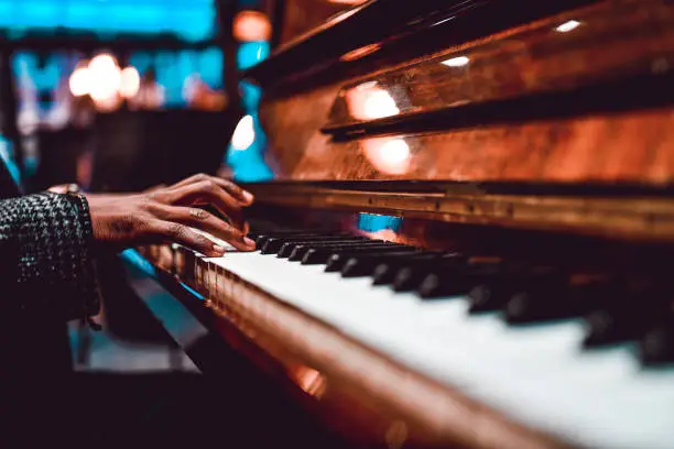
Straight-line distance, the spot at pixel column 404, row 379 to the black piano key seen at column 558, row 299: 11.1 cm.
Seen from the camera, the black piano key seen at column 558, row 299 lies at a depth of 56.6 cm.
Straight-line distance, the spot at pixel column 541, row 78 to the spot at pixel column 576, row 265: 15.5 cm.
The spot at pixel column 404, row 379 sits 52.9 cm from the camera.
From the viewpoint of this photo, the spot at pixel column 541, row 78 is 70.8 cm away.
The range from the camera to the spot at pixel column 649, row 3 is 65.2 cm.
The range from the camera to the spot at pixel column 576, row 265 is 64.2 cm.
